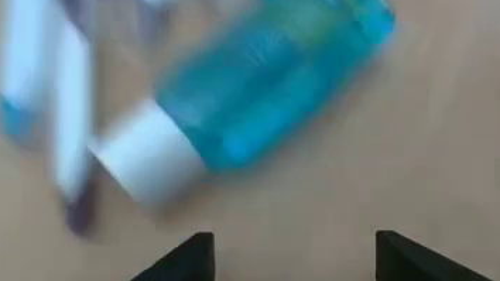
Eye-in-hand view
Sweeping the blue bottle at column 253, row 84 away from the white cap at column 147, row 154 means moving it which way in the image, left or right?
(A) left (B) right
B
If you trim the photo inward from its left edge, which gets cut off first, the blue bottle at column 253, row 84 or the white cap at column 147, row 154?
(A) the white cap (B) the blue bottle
A
